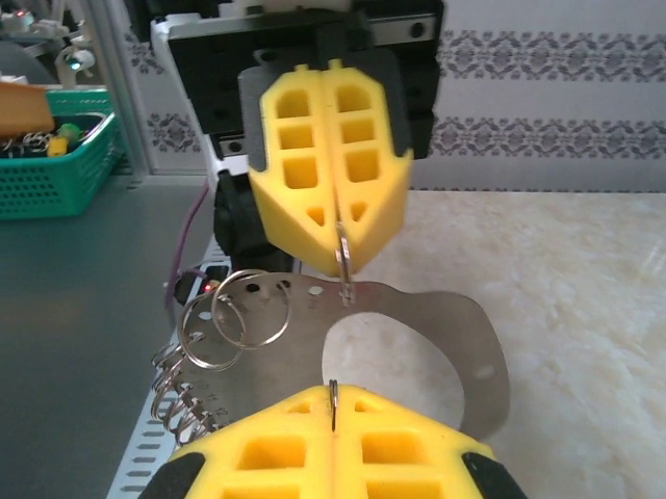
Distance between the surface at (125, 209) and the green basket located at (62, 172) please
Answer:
Roughly 0.104 m.
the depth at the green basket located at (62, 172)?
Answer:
The depth is 0.543 m.
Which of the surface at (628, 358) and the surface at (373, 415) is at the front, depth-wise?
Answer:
Should be the surface at (373, 415).
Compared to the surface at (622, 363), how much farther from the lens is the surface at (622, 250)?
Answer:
The gap is 0.158 m.
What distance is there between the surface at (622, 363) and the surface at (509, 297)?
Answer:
Looks like 0.128 m.
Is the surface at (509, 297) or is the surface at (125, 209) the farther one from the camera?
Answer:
It would be the surface at (125, 209).
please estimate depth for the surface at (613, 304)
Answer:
Looks like 0.481 m.
